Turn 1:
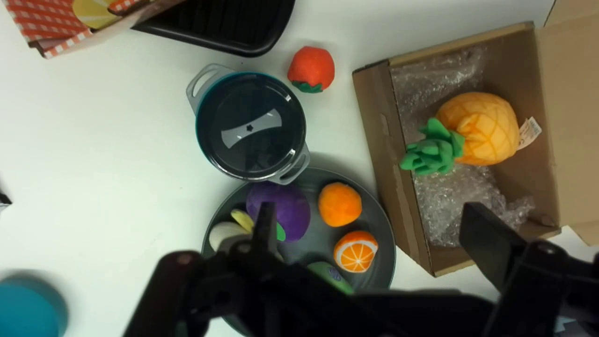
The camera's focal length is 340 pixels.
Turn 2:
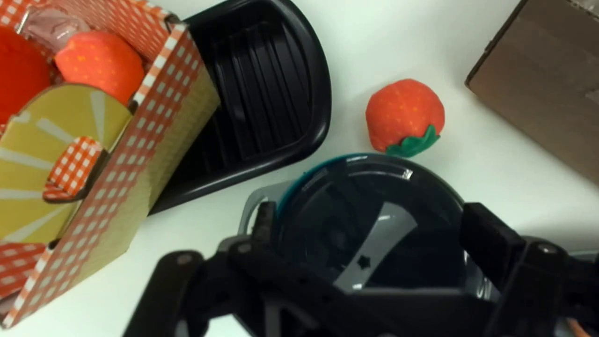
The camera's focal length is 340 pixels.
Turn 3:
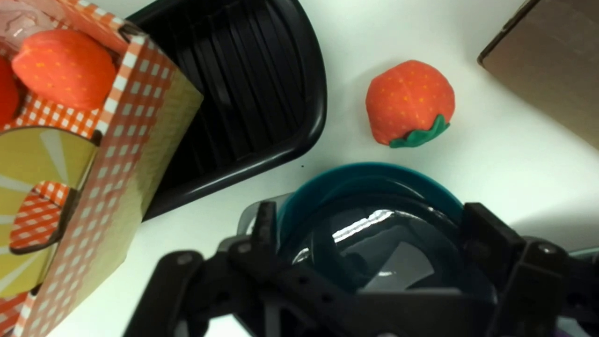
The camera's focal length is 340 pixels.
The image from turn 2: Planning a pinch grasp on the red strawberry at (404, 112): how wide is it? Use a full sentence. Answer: Measured across, the red strawberry at (404, 112) comes to 5.5 cm.
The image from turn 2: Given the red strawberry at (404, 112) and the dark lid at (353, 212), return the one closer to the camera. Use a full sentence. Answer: Looking at the red strawberry at (404, 112) and the dark lid at (353, 212), what sits nearer the lens is the dark lid.
